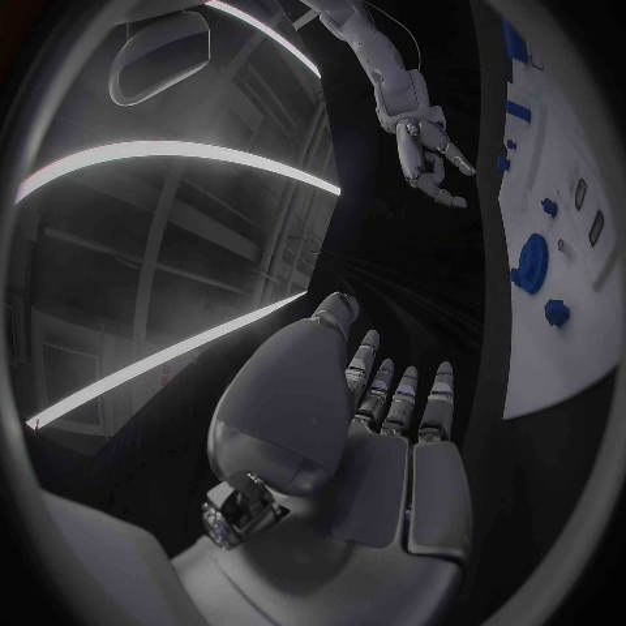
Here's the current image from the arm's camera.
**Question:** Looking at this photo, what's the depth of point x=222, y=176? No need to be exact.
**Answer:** Its depth is about 184 centimetres.

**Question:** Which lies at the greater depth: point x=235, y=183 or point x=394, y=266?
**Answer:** Point x=235, y=183 sits farther back.

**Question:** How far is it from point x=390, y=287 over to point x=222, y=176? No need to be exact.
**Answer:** Looks like 222 centimetres.

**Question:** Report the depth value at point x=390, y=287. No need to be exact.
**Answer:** 106 centimetres.

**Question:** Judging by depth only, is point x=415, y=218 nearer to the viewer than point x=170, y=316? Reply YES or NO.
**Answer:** YES.

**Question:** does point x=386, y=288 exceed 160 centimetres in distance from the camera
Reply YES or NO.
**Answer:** NO.

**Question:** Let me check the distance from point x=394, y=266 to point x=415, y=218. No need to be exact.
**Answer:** They're about 33 centimetres apart.

